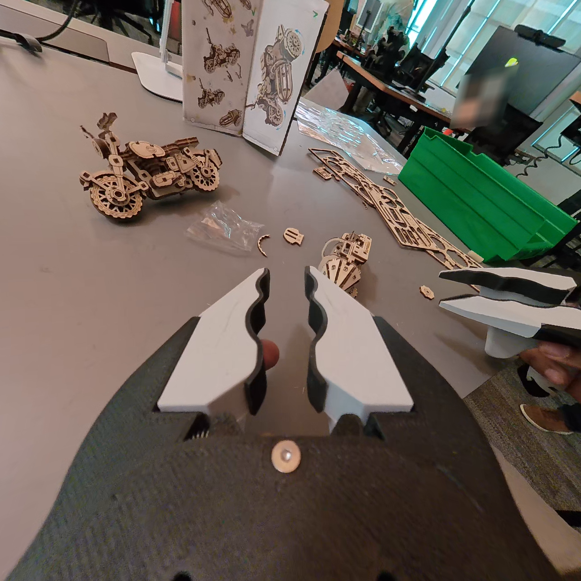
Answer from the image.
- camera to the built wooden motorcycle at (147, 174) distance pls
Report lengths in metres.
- roughly 0.209 metres
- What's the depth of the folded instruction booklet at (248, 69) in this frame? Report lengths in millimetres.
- roughly 333 millimetres
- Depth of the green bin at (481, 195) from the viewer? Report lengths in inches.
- roughly 16.7 inches
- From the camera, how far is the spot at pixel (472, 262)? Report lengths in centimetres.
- roughly 41.6 centimetres
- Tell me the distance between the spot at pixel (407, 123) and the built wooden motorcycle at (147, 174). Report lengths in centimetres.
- roughly 559.6 centimetres
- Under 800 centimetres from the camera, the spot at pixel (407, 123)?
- yes
